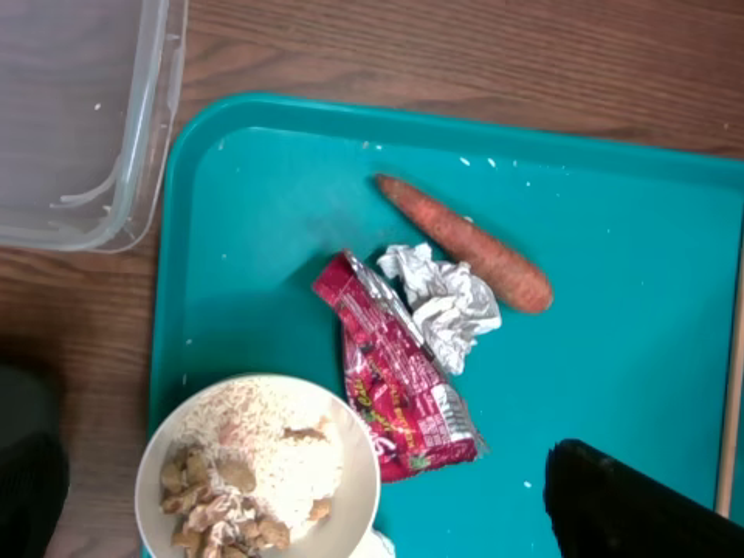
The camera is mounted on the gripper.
From the camera's view, which way, right or left, would the crumpled silvery scrap at [440, 303] need to slide to meet the gripper?
A. right
B. left
B.

To push the crumpled silvery scrap at [440, 303] away from the gripper, which side of it should your hand go on, right or left, as seen from the camera?
A. right
B. left
B.

